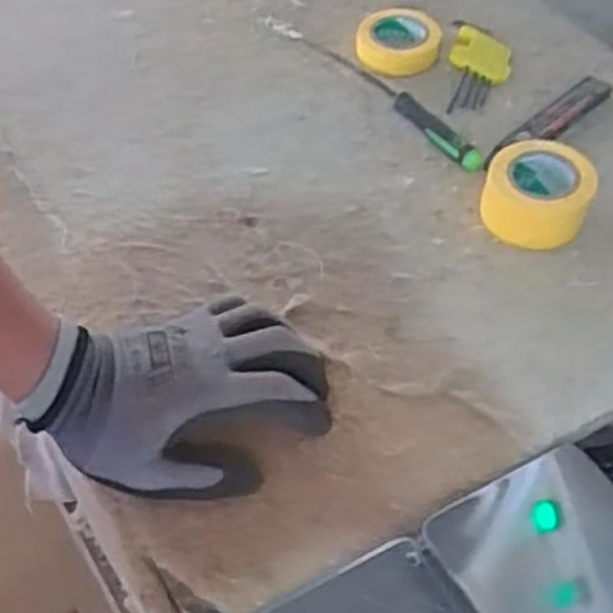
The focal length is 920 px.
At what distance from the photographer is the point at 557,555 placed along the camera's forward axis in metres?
0.829

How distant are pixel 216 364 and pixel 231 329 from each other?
27 millimetres

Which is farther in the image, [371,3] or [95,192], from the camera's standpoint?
[371,3]

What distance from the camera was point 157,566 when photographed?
1.575ft

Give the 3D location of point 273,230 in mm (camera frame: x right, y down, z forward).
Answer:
(-24, -51, 636)

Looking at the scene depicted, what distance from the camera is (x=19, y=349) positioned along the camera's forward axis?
47.3 cm

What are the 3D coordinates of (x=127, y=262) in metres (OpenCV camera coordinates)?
(-0.121, -0.029, 0.611)

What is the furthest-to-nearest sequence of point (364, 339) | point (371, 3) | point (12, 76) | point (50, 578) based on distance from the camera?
point (50, 578) > point (371, 3) > point (12, 76) > point (364, 339)

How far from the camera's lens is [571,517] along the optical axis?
32.74 inches

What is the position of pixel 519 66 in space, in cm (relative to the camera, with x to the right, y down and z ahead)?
(16.0, -18.3, 75.6)

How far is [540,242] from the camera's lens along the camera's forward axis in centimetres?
62.9

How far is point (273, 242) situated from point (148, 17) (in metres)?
0.288

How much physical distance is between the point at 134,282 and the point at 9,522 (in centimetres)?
102.7

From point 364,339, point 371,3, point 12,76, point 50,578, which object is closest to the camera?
point 364,339

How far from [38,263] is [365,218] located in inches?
8.82

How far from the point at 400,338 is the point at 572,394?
4.04 inches

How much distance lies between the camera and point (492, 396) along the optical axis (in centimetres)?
55.0

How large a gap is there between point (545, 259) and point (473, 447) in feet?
0.523

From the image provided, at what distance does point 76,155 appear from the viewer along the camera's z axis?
0.675m

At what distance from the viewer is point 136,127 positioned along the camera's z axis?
0.701 m

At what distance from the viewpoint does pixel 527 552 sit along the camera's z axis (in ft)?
2.800

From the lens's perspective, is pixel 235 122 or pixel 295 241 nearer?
pixel 295 241

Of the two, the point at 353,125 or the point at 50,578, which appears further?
the point at 50,578
